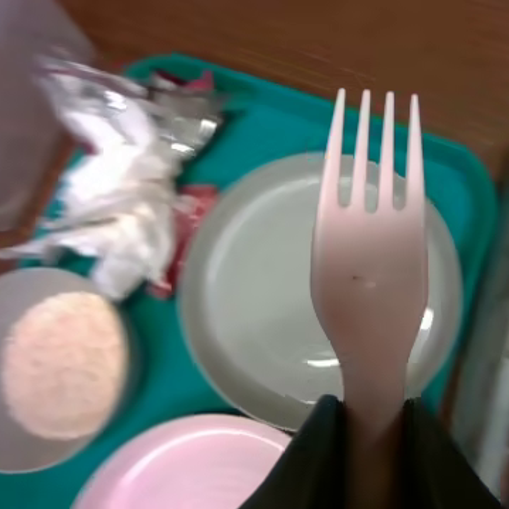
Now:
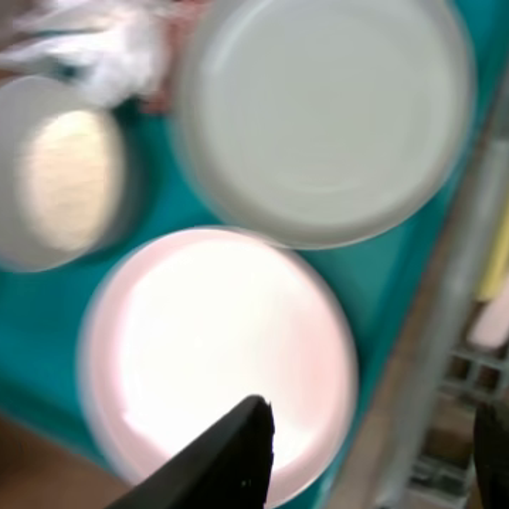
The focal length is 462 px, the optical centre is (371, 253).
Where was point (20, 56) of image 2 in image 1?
[33, 247]
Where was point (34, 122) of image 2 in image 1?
[34, 303]
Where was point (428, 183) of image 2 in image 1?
[424, 362]
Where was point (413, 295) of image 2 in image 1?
hidden
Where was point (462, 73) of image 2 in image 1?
[449, 265]
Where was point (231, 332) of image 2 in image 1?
out of view
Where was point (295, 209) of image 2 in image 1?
[297, 387]
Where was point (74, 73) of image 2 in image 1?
[84, 260]
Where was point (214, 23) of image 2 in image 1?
[223, 215]
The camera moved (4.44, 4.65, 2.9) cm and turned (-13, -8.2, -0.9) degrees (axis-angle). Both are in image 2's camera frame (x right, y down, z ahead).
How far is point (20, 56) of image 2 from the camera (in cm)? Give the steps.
In image 1: (33, 247)
Lens distortion: small
Without the rotation = (33, 247) rotated by (13, 8.2, 0.9) degrees = (119, 141)
Parallax in x = 119 - 20 = 99 px
Pixels from centre = 119 - 371 = -252 px
Depth = (focal length * move right - pixels from centre * move ahead) / parallax = (462 * 4.44 - (-252) * 2.9) / 99 = (2051.28 - (-730.8)) / 99 = 2782.08 / 99 = 28.1 cm
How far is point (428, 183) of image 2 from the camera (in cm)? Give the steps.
In image 1: (424, 362)
Lens distortion: small
Without the rotation = (424, 362) rotated by (13, 8.2, 0.9) degrees = (490, 258)
Parallax in y = 258 - 183 = 75 px
Pixels from centre = 258 - 253 = 5 px
Depth = (focal length * move down - pixels from centre * move ahead) / parallax = (462 * 4.65 - 5 * 2.9) / 75 = (2148.3 - 14.5) / 75 = 2133.8 / 75 = 28.5 cm
